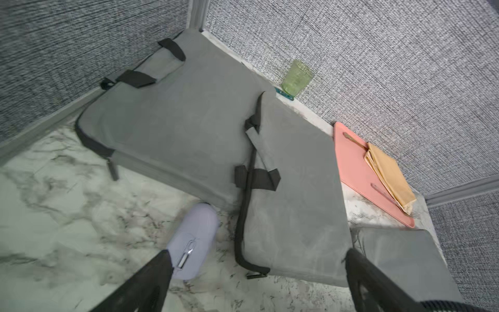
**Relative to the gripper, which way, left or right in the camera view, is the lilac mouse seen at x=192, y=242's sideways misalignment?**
left

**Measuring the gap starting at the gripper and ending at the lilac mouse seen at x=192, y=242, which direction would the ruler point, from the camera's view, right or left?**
left

